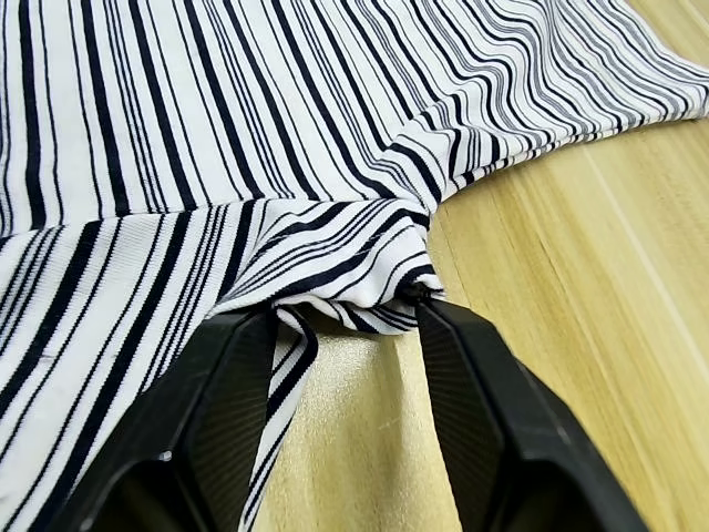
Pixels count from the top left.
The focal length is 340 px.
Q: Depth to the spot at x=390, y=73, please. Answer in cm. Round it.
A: ~16cm
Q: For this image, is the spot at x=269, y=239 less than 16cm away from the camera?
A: yes
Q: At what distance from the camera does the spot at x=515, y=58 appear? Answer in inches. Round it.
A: ~7in
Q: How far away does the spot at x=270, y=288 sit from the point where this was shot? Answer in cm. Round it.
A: ~9cm
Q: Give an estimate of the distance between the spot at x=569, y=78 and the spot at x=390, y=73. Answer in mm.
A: ~108mm
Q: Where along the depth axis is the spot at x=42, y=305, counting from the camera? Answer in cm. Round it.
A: ~9cm
